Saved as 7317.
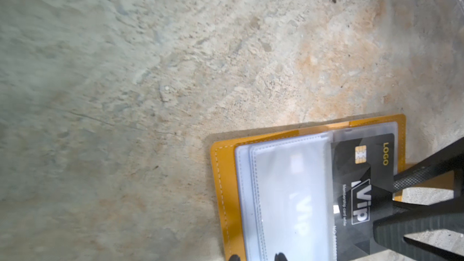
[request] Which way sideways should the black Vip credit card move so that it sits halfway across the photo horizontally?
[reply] Left.
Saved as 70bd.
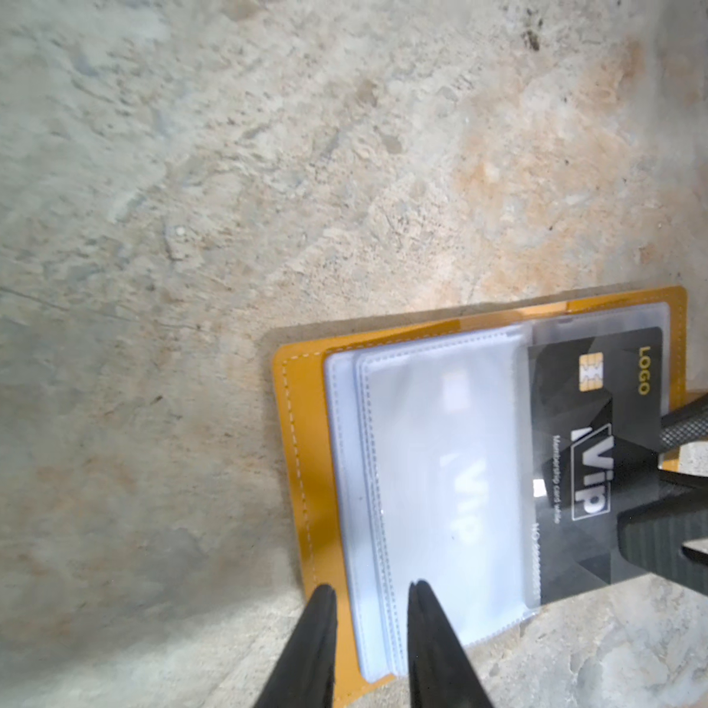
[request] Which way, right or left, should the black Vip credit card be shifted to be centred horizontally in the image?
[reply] Left.
